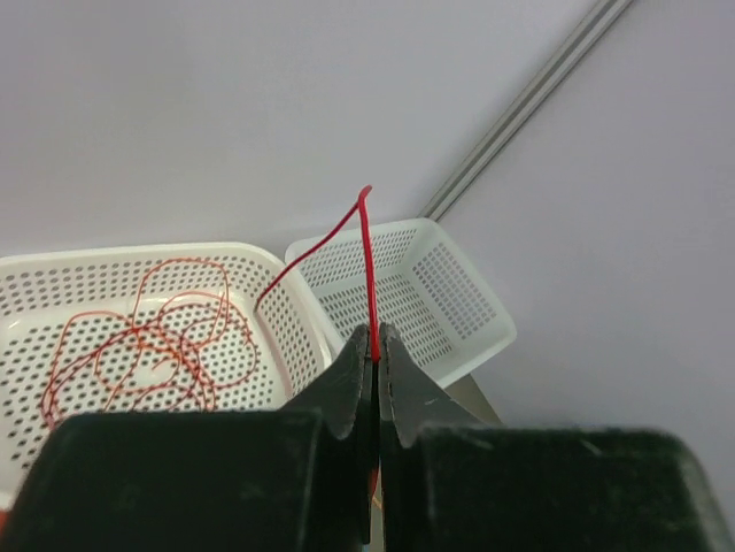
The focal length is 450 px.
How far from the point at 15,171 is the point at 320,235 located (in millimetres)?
366

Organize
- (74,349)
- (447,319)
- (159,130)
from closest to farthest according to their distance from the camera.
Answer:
1. (159,130)
2. (74,349)
3. (447,319)

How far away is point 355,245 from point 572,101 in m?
0.378

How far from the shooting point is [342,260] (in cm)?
70.7

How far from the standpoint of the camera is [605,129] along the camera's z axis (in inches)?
24.18

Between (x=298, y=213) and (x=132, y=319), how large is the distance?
0.249 meters

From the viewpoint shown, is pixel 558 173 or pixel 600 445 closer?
pixel 600 445

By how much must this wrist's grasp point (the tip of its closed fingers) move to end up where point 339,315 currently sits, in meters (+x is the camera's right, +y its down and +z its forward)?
(-0.054, 0.042, 0.556)

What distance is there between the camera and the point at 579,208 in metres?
0.658

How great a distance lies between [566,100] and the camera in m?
0.643

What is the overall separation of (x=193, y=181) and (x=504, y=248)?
50.0cm

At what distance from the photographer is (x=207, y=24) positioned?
0.344 metres

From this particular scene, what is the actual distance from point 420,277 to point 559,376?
291 mm

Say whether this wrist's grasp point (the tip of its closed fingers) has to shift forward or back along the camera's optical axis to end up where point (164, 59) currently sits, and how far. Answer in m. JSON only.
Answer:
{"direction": "forward", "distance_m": 0.200}

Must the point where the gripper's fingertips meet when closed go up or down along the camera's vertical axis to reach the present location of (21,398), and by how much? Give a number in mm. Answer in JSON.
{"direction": "down", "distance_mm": 101}

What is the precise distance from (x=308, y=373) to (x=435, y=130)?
1.234 ft

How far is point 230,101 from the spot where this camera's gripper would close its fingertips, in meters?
0.349

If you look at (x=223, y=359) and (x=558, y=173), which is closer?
(x=223, y=359)

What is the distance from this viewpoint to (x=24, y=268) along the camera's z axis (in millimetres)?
438

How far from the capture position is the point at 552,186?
0.680 metres

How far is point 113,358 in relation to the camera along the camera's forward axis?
0.500 m

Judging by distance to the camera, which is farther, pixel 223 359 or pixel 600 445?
pixel 223 359

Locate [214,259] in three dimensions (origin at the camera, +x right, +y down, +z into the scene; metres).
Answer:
(-0.205, -0.022, 0.576)

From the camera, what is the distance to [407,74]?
1.671 feet

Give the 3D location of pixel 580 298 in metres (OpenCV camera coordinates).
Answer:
(0.314, 0.033, 0.677)

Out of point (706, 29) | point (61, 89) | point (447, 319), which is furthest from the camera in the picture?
point (447, 319)

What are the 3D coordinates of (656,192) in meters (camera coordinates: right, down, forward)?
(0.372, -0.110, 0.584)
